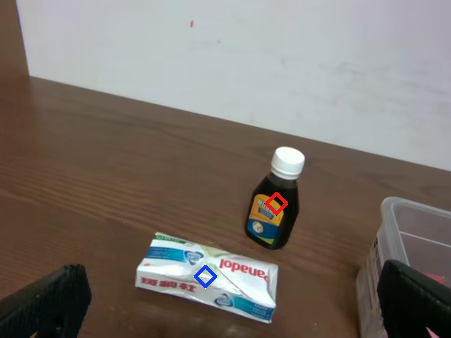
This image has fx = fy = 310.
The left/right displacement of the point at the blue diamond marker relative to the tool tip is 1.8 centimetres left.
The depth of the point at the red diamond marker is 30.9 centimetres.
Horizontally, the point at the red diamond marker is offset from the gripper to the right.
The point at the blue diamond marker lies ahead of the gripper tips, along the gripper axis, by 12.1 centimetres.
